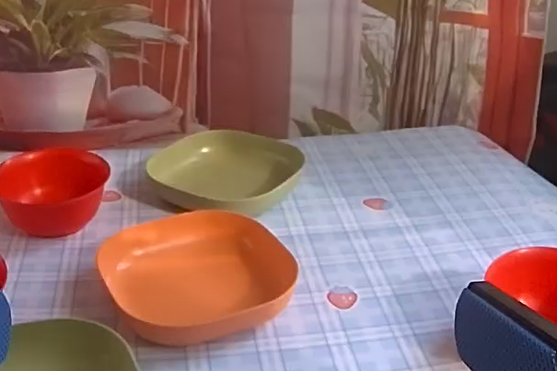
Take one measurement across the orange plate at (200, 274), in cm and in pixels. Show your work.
Actual size: about 14.9 cm
Edges: (113, 299), (287, 250)
Apparent size = sqrt((287 - 113)^2 + (299 - 250)^2) = 181 px
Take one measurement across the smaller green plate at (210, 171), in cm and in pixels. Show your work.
Actual size: about 16.1 cm
Edges: (146, 164), (298, 178)
Apparent size = sqrt((298 - 146)^2 + (178 - 164)^2) = 153 px
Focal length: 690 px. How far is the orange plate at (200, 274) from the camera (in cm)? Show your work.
Depth = focal length * actual size / apparent size = 690 * 14.9 / 181 = 56.8 cm
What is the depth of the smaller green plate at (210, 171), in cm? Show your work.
Depth = focal length * actual size / apparent size = 690 * 16.1 / 153 = 72.6 cm
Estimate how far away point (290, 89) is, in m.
0.97
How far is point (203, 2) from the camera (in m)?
0.90
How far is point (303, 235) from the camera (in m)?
0.64
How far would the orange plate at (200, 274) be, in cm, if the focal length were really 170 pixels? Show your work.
Depth = focal length * actual size / apparent size = 170 * 14.9 / 181 = 14.0 cm
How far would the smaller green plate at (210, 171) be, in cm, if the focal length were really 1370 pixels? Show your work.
Depth = focal length * actual size / apparent size = 1370 * 16.1 / 153 = 144.2 cm
